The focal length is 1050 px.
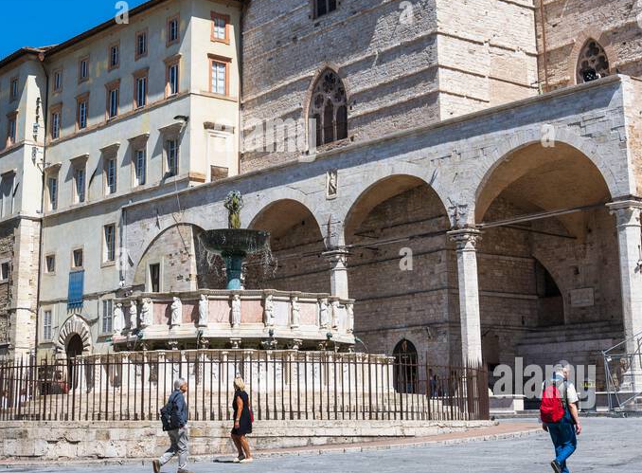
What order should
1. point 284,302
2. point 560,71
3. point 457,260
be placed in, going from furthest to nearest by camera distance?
point 560,71 → point 457,260 → point 284,302

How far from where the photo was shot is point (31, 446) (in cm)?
1492

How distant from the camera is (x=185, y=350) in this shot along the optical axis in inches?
758

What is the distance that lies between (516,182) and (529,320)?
4.52 metres

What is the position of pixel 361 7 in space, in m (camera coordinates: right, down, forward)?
(1.36, -7.73, 35.14)

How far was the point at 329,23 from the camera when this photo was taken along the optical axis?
36444mm

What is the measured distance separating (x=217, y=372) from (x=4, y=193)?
31119 mm

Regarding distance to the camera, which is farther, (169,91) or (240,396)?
(169,91)

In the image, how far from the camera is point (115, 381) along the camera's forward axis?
18088mm

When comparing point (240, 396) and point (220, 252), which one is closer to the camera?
point (240, 396)

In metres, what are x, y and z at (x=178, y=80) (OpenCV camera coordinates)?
(-5.39, -5.91, 39.23)

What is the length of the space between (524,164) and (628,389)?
660 centimetres

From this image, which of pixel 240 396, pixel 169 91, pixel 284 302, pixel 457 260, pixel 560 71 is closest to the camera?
pixel 240 396

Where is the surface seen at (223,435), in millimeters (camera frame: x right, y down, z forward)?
(-1404, 2859, 15221)

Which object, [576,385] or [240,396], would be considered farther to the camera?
[576,385]

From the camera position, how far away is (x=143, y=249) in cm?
3692

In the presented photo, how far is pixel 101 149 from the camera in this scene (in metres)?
42.2

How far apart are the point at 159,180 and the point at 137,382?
21443mm

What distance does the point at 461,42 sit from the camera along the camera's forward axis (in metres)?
32.3

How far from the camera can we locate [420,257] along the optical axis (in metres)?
32.0

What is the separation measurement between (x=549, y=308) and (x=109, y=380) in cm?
1889

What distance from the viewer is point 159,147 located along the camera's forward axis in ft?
129

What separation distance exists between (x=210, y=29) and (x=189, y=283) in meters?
10.4
